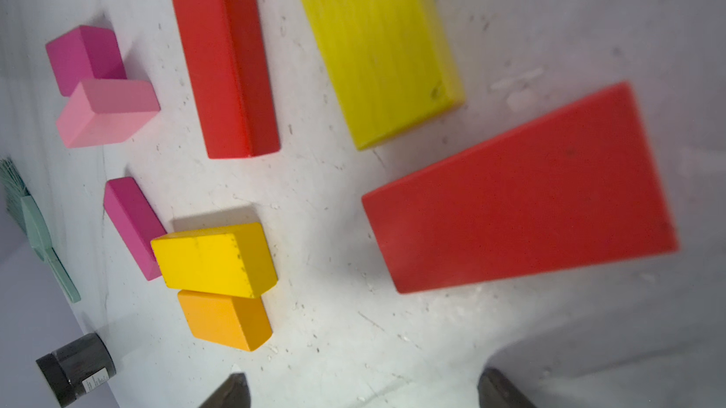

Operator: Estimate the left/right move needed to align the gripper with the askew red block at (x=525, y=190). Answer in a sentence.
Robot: The left-right offset of the askew red block at (x=525, y=190) with respect to the end effector is 0.034 m to the right.
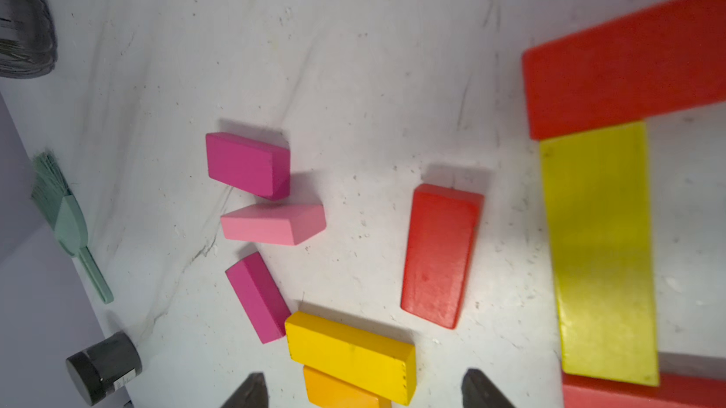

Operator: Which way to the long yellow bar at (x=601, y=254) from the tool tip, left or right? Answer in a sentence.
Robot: To reach the long yellow bar at (x=601, y=254), the hand has to go right.
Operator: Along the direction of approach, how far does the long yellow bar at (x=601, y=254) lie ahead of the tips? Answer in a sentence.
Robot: Ignoring sideways offset, the long yellow bar at (x=601, y=254) is ahead of the fingertips along the tool axis by 0.027 m.
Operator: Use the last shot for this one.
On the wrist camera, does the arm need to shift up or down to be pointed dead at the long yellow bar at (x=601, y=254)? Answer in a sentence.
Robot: The gripper, to aim squarely at the long yellow bar at (x=601, y=254), must move in the image up.
